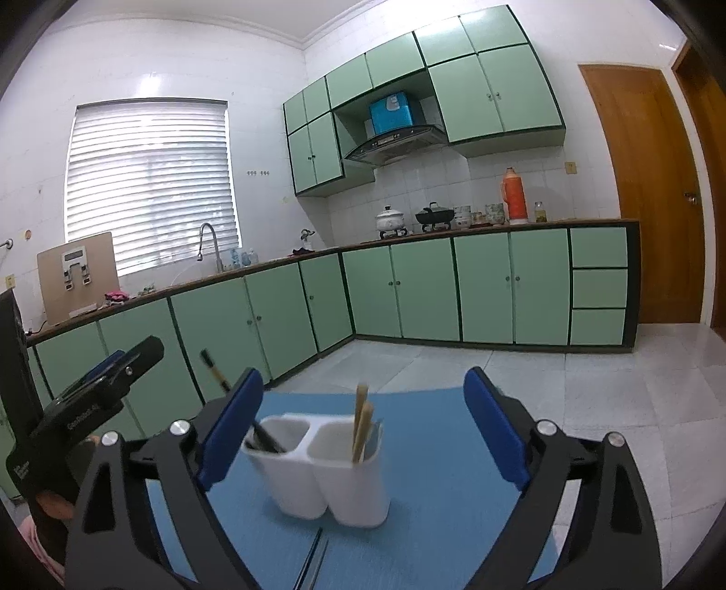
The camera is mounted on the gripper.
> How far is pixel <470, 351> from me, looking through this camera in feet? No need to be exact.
~6 feet.
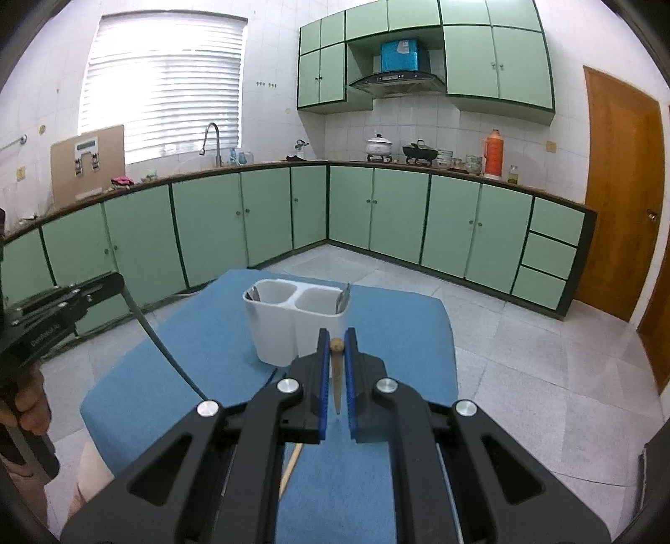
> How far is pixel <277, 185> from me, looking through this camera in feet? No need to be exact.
~6 feet.
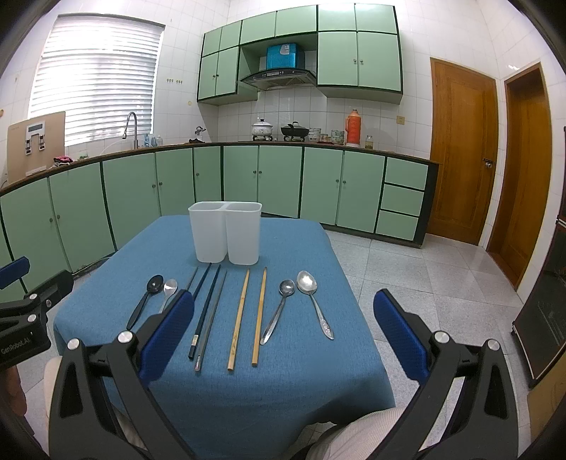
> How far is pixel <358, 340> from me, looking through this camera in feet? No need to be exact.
~1 foot.
